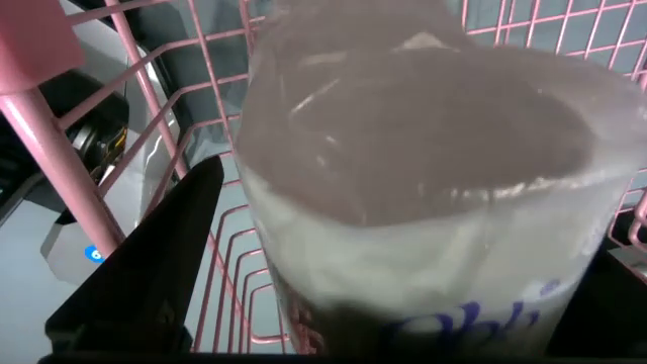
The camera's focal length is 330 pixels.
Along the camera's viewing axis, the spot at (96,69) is 515 mm out.
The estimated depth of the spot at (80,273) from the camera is 732 mm.
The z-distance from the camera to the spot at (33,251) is 922 mm.
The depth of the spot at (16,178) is 608 mm.
